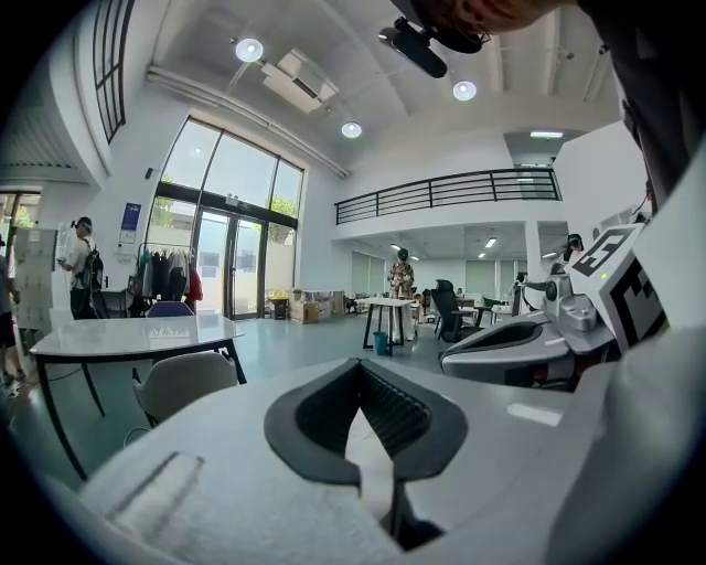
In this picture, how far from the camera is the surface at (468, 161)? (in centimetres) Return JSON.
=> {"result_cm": 298.0}
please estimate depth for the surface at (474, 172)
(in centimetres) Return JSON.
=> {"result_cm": 286.2}
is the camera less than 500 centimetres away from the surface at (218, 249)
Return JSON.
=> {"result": true}
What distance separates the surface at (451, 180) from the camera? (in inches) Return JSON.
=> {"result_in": 127.9}
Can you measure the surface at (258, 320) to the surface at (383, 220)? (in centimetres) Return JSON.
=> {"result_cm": 391.5}
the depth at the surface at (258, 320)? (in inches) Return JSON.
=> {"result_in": 136.6}
